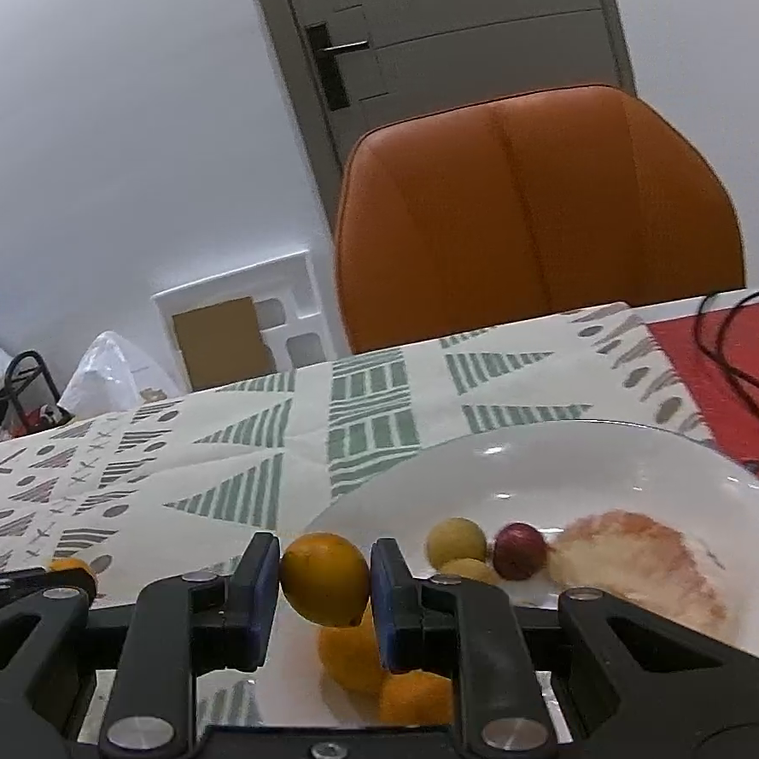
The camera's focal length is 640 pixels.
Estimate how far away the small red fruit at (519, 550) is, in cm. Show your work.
True size ≈ 2.4 cm
Endpoints: (519, 522), (519, 580)
Apparent size = 580 - 522 = 58 px
Depth = focal length * true size / apparent size = 640 * 2.4 / 58 = 26.5 cm
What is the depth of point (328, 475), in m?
0.37
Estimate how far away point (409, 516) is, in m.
0.28
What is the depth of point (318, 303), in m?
1.74
